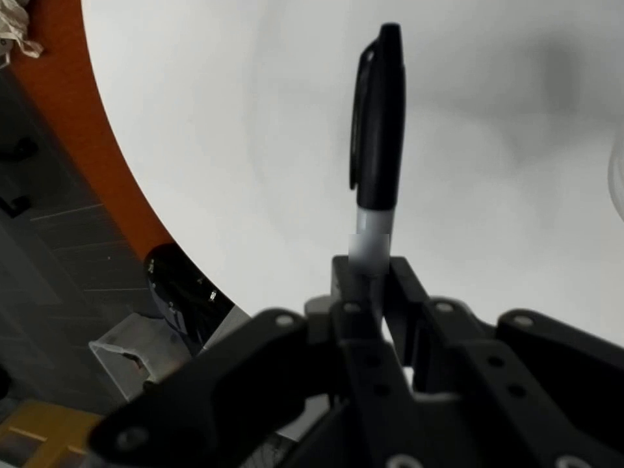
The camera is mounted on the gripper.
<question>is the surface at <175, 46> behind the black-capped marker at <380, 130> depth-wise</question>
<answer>Yes</answer>
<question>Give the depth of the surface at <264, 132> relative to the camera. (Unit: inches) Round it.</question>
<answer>Around 16 inches</answer>
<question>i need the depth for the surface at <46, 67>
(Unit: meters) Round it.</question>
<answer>Around 1.60 meters</answer>
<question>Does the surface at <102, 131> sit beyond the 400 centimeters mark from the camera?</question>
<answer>No</answer>
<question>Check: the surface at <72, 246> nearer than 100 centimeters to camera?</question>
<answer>No</answer>
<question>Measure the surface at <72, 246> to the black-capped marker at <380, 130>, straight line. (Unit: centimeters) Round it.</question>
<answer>Around 247 centimeters</answer>
